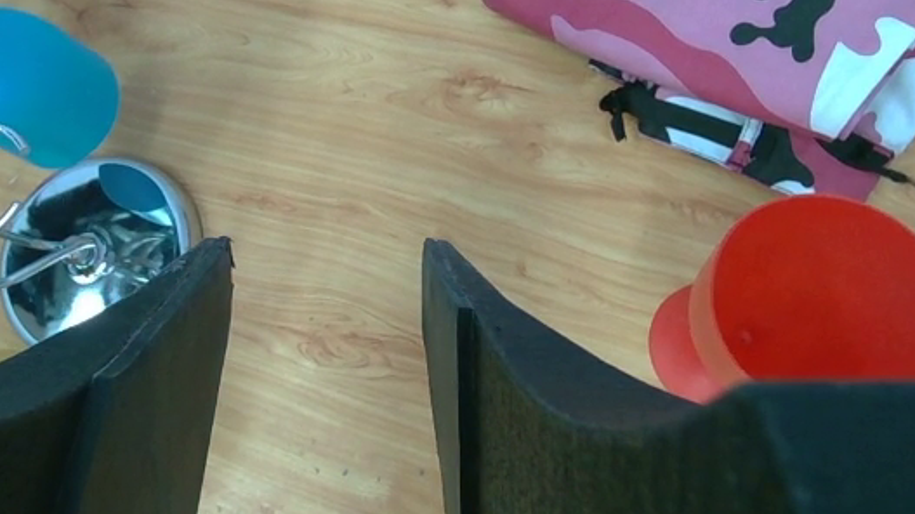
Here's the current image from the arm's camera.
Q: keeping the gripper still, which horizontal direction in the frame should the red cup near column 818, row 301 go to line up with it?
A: Left.
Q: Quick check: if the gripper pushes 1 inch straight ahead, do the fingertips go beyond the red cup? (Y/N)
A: N.
